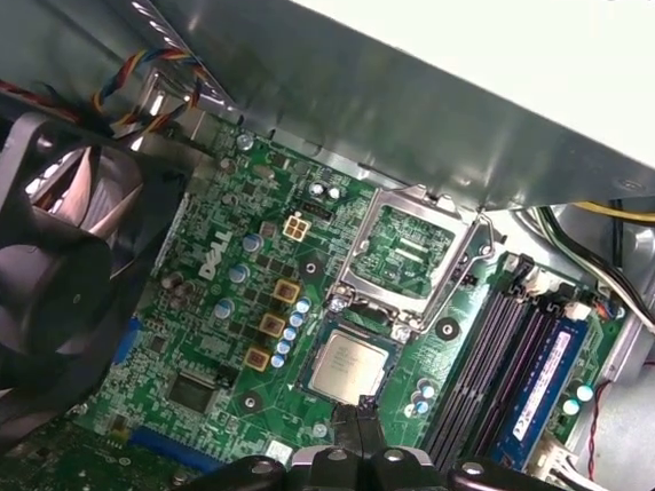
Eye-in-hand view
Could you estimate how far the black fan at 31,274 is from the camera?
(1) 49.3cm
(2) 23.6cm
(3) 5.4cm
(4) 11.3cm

(4) 11.3cm

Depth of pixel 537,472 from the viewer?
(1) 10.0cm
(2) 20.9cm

(2) 20.9cm

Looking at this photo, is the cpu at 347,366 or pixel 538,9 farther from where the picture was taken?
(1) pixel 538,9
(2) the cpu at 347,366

(2) the cpu at 347,366

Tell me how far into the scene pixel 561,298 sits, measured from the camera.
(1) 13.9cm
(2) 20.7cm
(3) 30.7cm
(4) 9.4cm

(2) 20.7cm

